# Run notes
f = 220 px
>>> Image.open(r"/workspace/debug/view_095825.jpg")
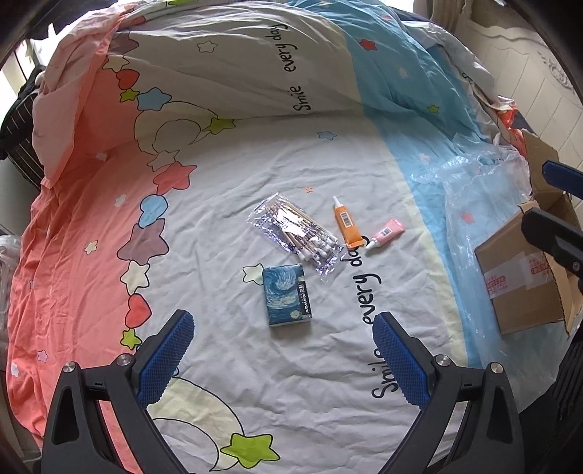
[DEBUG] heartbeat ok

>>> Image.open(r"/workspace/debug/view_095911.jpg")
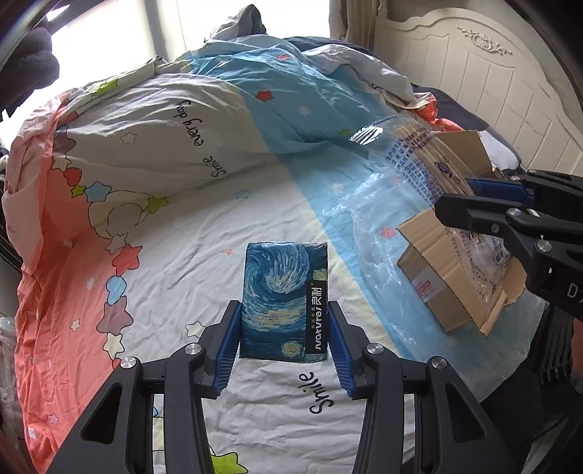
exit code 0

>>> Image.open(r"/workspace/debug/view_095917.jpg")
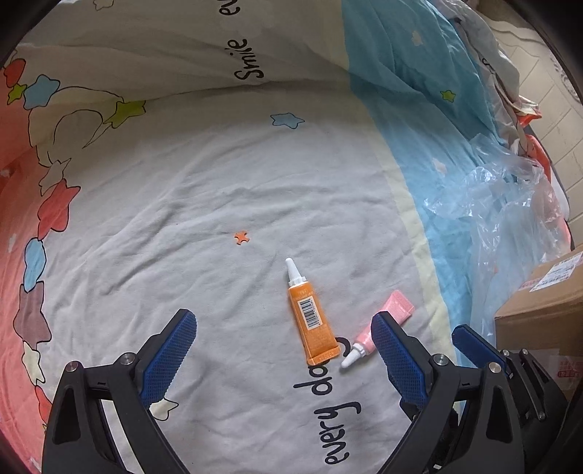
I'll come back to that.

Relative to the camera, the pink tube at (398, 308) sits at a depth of 15.7 centimeters.
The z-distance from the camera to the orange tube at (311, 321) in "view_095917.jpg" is 14.2 centimeters.
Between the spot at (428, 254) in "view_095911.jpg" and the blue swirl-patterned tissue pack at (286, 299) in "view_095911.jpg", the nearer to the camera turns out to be the blue swirl-patterned tissue pack at (286, 299) in "view_095911.jpg".
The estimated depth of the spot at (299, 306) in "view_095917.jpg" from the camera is 14.3 centimeters.
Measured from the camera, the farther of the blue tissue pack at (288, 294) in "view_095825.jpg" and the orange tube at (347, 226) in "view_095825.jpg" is the orange tube.
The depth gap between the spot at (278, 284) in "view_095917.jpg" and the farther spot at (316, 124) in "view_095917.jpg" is 5.6 centimeters.
